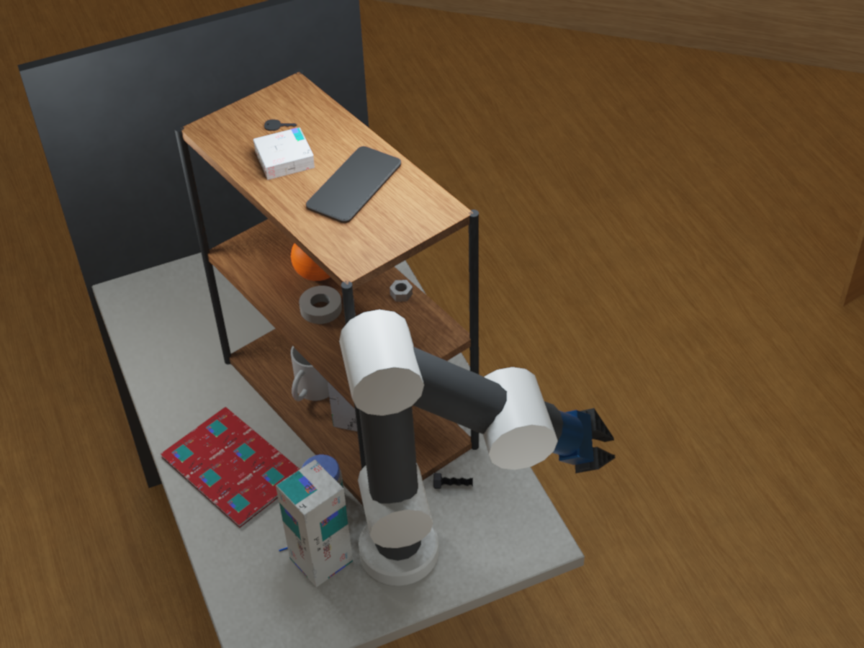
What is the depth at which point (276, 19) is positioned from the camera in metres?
2.360

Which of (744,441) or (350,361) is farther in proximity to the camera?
(744,441)

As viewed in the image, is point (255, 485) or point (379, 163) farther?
point (255, 485)

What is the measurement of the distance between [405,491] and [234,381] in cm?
56.2

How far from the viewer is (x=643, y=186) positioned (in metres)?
3.763

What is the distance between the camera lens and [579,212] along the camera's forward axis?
145.50 inches

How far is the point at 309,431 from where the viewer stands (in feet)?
7.608

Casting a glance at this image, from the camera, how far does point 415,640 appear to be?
9.185ft

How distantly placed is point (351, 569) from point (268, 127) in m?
0.719

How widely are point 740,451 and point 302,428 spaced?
1.245 m

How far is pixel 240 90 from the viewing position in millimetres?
2431

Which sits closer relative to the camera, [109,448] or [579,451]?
[579,451]

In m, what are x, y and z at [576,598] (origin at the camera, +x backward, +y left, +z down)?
(-2.858, -0.311, 0.592)

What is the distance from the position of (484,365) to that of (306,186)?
1432 millimetres

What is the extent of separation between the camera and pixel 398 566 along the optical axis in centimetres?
210.5

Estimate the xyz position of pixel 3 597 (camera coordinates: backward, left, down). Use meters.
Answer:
(-2.898, 0.937, 0.599)

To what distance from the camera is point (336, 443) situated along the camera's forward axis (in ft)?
7.542

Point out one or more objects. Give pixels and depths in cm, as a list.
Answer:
- box [315,523]: 201.0 cm
- phone [353,184]: 194.5 cm
